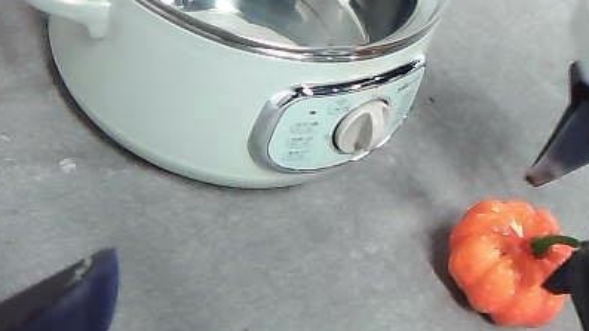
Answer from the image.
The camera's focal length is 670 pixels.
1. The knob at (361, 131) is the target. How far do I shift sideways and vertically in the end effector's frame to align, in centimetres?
It's 0.8 centimetres right and 6.8 centimetres down.
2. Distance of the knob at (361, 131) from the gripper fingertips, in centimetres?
Something like 26.7 centimetres.
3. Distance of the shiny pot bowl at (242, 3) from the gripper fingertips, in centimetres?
Something like 43.1 centimetres.
